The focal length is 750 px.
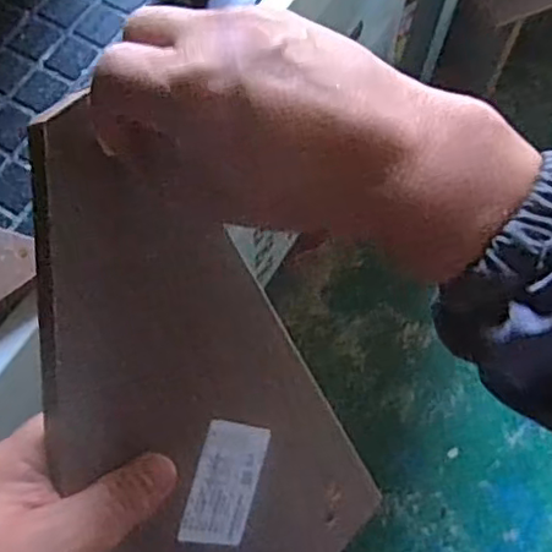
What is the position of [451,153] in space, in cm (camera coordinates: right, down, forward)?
(6.1, -4.4, 26.7)

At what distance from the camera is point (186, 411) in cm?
36.9

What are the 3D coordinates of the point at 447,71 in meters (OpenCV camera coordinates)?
(0.371, -0.450, 1.644)

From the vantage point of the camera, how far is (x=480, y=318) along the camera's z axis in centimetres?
27.7

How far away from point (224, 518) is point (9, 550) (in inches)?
4.76

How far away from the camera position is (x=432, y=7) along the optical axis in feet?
3.511

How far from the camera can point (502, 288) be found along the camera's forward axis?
0.265 meters

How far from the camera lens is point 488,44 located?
5.245ft

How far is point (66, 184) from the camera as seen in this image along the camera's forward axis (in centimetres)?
31.6

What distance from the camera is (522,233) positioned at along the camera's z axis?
10.28 inches

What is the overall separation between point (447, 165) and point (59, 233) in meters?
0.161

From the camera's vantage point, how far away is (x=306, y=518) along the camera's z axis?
435 millimetres

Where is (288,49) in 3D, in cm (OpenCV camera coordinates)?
(0.4, -8.1, 26.4)

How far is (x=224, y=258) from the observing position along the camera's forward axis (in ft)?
1.225
